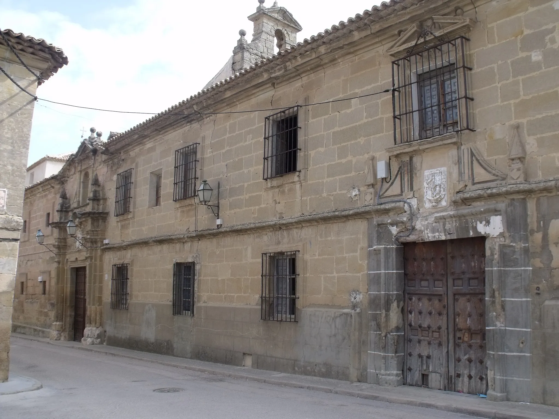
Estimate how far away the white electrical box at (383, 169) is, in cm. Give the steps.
Opposite edges: (383, 160), (383, 178)
Actual size: about 27.6 cm
Size in the image = 178 - 160 = 18 px
Focal length: about 550 px
Distance from the camera = focal length * actual size / size in the image = 550 * 27.6 / 18 = 843.3 cm
